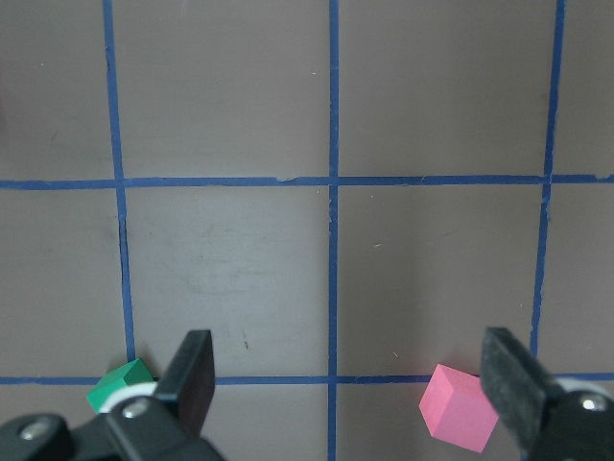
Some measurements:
<question>Measure the width of the pink cube at (459, 415) from the image. Measure in inches.</question>
<answer>3.1</answer>
<question>Distance of the pink cube at (459, 415) from the lens (inches)?</question>
<answer>18.6</answer>
<question>How far is it from the green cube at (132, 374) over to the pink cube at (459, 415) (inches)?</question>
<answer>14.1</answer>
